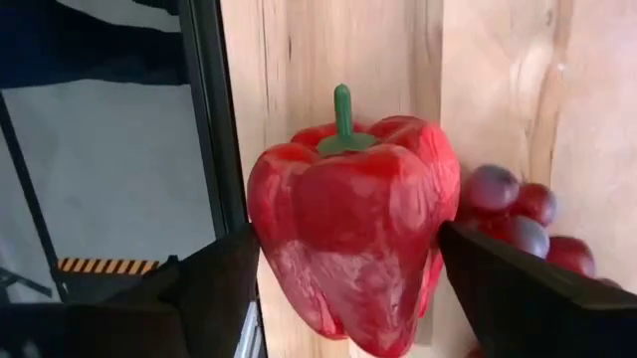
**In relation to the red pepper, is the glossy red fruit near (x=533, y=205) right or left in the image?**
right

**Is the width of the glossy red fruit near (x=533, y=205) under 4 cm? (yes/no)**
yes

